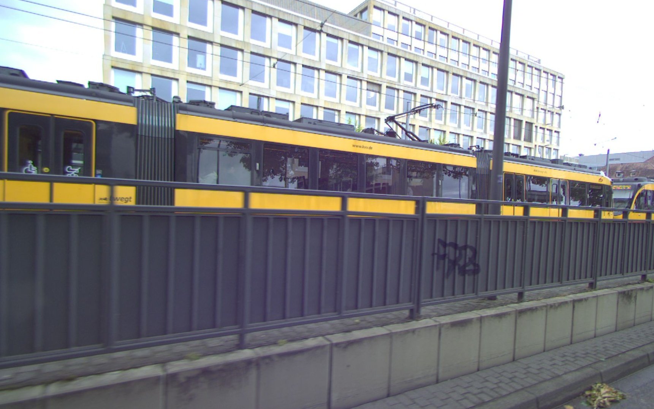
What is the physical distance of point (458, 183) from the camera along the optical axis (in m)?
17.7

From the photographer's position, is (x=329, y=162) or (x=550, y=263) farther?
(x=329, y=162)

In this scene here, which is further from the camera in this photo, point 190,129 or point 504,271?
point 190,129

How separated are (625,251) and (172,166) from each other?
30.0ft

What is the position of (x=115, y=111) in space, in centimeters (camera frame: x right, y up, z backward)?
(-483, 204, -877)

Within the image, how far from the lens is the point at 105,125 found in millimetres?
8679

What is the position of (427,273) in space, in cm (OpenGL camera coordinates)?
(82, -54, -303)

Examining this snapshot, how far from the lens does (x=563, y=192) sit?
1821cm

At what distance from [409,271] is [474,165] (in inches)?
533

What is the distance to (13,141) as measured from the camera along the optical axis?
7922mm

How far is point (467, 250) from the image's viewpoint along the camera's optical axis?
10.7ft

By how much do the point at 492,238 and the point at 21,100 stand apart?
9339 millimetres

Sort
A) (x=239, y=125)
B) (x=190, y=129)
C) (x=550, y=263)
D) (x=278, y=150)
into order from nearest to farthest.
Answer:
1. (x=550, y=263)
2. (x=190, y=129)
3. (x=239, y=125)
4. (x=278, y=150)

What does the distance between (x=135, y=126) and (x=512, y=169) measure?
47.8 ft

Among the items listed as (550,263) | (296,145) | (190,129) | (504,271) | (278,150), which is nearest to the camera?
(504,271)

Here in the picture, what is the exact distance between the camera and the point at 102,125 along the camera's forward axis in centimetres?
862

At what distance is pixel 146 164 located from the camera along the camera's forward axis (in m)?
9.22

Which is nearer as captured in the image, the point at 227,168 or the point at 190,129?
the point at 190,129

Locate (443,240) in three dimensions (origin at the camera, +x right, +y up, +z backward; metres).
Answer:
(0.97, -0.29, -3.10)

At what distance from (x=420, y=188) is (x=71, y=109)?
10.5 m

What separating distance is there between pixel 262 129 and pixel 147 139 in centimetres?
290

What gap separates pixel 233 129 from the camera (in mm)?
10149

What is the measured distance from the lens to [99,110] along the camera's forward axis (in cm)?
862
